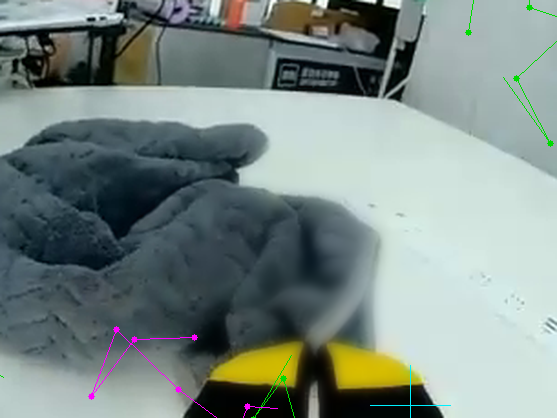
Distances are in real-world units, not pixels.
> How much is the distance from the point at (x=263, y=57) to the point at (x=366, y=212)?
It comes to 1.88 metres.
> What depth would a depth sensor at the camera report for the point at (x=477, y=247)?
It's about 0.38 metres away.
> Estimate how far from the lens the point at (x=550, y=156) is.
Approximately 2.01 metres.
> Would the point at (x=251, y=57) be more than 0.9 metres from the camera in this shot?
yes
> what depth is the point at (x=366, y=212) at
Maybe 0.41 metres.
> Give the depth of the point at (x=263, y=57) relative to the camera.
The point at (x=263, y=57) sits about 2.07 metres away.
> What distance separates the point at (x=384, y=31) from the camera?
About 2.50 metres from the camera.
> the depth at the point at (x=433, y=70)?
Roughly 2.47 metres.
